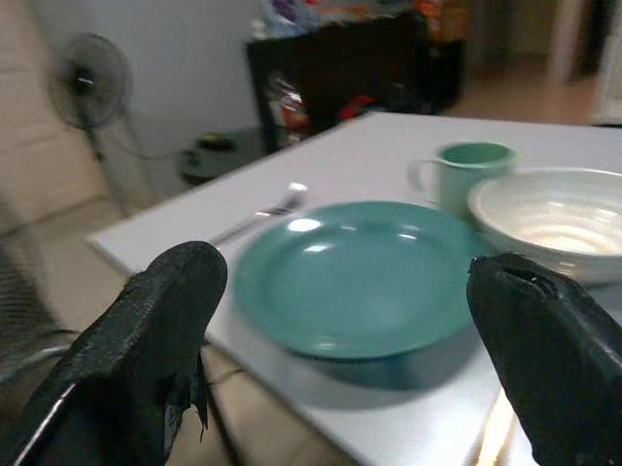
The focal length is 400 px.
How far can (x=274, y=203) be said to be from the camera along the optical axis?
1.795 ft

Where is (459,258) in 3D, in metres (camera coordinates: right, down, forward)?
(0.129, 0.024, 0.350)

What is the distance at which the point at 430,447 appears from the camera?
233mm

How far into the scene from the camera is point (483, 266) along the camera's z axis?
0.298 feet

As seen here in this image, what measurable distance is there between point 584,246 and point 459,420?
216mm

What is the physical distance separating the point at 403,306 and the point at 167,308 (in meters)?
0.274

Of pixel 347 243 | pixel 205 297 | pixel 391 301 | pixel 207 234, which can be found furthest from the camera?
pixel 207 234

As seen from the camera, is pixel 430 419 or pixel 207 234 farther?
pixel 207 234

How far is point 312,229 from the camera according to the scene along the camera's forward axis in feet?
1.377

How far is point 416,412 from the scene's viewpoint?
0.253 m

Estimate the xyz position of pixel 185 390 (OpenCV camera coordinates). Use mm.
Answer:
(-24, 30, 75)

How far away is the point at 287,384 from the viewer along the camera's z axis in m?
0.283

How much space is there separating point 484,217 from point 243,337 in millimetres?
221

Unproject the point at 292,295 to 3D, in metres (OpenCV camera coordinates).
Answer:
(-0.019, 0.056, 0.351)

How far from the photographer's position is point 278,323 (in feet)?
1.000

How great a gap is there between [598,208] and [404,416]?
0.275 meters

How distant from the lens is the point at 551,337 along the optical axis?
0.069 metres

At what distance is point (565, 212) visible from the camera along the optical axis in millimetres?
379

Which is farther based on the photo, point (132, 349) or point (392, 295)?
point (392, 295)

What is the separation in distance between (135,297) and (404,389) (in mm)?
239

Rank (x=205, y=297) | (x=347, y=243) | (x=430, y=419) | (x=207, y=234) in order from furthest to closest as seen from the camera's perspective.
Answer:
(x=207, y=234) → (x=347, y=243) → (x=430, y=419) → (x=205, y=297)
